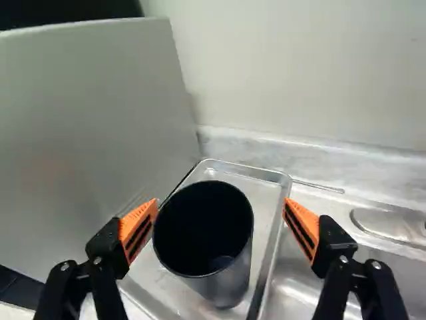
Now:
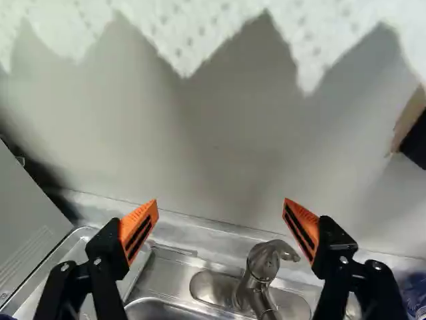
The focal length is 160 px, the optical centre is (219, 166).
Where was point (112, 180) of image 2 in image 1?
[253, 100]
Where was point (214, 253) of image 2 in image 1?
[369, 191]
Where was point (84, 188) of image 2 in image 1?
[214, 120]
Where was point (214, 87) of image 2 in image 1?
out of view
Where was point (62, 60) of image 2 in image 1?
out of view
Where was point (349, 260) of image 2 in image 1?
on the gripper
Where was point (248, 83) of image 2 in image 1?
out of view
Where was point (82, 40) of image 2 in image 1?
out of view
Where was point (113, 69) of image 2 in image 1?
out of view
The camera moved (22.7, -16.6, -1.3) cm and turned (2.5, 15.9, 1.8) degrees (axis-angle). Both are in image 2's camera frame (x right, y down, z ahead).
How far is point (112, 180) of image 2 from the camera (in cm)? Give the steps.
In image 1: (253, 100)
Lens distortion: small
With the camera's turn undone = (253, 100) rotated by (-2.5, -15.9, -1.8) degrees = (206, 109)
Parallax in x = 206 - 112 = 94 px
Pixels from centre = 206 - 219 = -13 px
Depth = (focal length × move right - pixels from centre × move ahead) / parallax = (160 × 22.7 - (-13) × (-1.3)) / 94 = (3632 - 16.9) / 94 = 3615.1 / 94 = 38.5 cm
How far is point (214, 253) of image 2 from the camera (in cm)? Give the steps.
In image 1: (369, 191)
Lens distortion: small
With the camera's turn undone = (369, 191) rotated by (-2.5, -15.9, -1.8) degrees = (303, 190)
Parallax in x = 303 - 214 = 89 px
Pixels from centre = 303 - 219 = 84 px
Depth = (focal length × move right - pixels from centre × move ahead) / parallax = (160 × 22.7 - 84 × (-1.3)) / 89 = (3632 - (-109.2)) / 89 = 3741.2 / 89 = 42.0 cm
